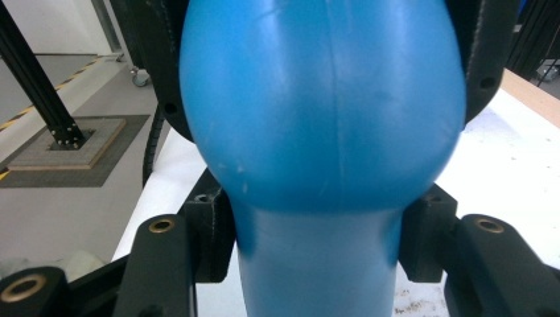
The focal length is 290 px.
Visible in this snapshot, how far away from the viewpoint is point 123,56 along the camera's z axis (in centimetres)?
262.0

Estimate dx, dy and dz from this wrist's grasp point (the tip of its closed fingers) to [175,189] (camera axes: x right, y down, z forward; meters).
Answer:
(-0.120, 0.027, 0.193)

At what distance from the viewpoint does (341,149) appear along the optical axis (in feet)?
0.166

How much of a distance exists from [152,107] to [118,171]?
1.986 ft

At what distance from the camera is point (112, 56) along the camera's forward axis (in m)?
2.629

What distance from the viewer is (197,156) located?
34.8 cm

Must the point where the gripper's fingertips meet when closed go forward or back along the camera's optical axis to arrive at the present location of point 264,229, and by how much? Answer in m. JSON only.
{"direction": "back", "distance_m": 0.046}

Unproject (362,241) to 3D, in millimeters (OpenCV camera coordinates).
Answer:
(19, 19, 65)

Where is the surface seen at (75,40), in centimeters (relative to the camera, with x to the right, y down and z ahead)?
(-185.9, -107.7, 260.1)

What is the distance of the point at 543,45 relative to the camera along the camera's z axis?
1.014 meters

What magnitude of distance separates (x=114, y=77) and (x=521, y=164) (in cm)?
258.2

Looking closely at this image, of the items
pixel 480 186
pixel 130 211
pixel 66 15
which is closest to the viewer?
pixel 480 186

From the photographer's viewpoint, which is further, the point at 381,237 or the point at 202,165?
the point at 202,165

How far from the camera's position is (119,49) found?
8.811 feet

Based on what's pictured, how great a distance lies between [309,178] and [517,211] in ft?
0.992

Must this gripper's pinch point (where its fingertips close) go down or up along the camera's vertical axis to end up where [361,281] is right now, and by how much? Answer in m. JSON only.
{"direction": "down", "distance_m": 0.025}

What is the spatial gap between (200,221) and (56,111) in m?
1.708

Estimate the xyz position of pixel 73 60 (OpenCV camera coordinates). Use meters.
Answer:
(-1.871, -0.890, 2.584)

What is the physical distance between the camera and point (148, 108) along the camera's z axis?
1836 mm

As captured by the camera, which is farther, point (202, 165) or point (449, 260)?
point (202, 165)

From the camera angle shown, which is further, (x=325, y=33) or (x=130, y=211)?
(x=130, y=211)

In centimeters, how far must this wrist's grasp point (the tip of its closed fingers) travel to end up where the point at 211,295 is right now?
15.4

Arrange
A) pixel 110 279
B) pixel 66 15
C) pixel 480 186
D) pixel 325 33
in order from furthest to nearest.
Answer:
pixel 66 15 → pixel 480 186 → pixel 110 279 → pixel 325 33

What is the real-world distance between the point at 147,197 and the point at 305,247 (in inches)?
10.79

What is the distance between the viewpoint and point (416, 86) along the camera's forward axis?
0.159 ft

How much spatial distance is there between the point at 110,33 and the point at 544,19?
2.994 m

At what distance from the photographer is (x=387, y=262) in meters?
0.075
